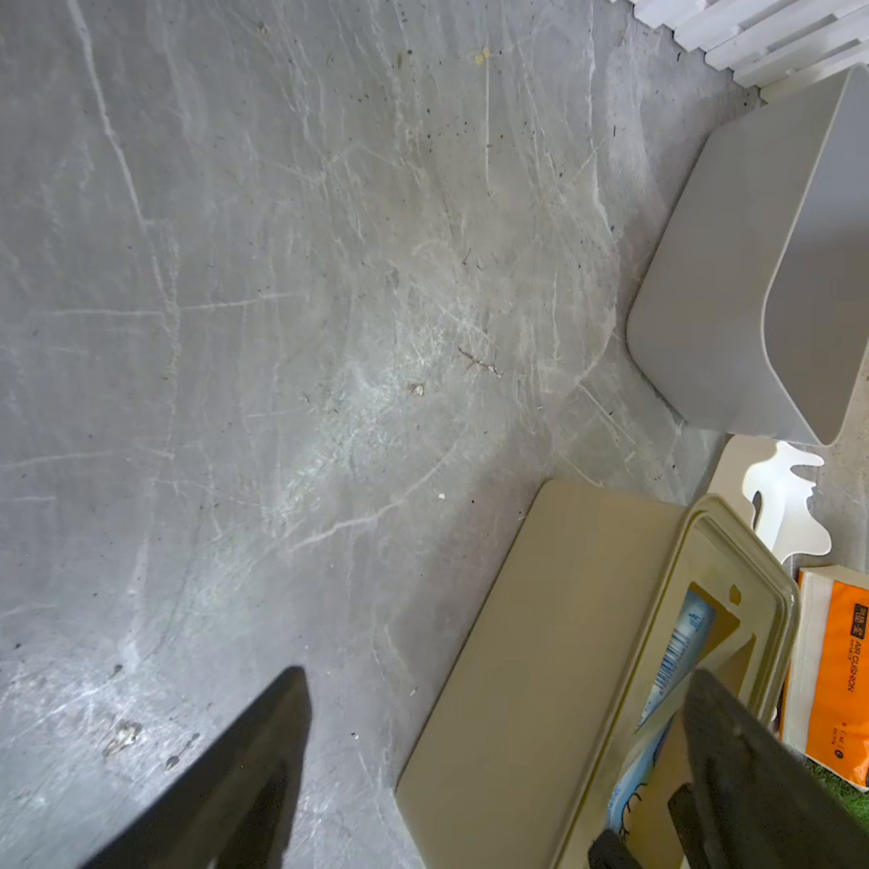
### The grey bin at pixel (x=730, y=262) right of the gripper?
yes

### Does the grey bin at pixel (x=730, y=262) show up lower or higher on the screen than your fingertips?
The grey bin at pixel (x=730, y=262) is higher in the picture.

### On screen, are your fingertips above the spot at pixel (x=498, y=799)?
Yes.

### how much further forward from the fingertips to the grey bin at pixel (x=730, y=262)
Close to 200 mm.

